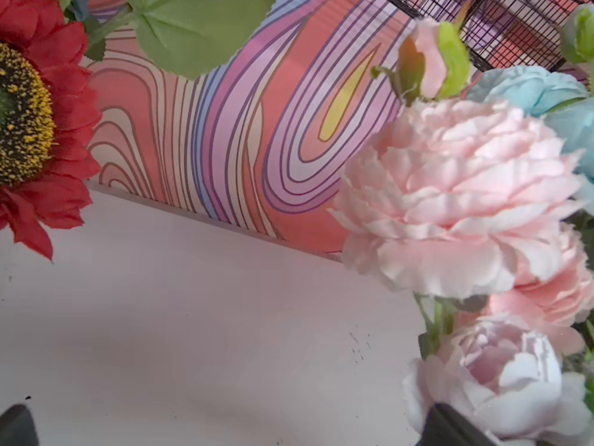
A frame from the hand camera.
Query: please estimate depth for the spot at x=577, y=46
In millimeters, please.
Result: 256
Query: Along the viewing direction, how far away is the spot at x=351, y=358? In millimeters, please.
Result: 600
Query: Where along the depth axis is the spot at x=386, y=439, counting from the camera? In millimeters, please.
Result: 536
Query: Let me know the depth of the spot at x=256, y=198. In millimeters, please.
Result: 666
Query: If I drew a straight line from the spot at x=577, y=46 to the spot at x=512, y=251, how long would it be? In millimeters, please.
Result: 186
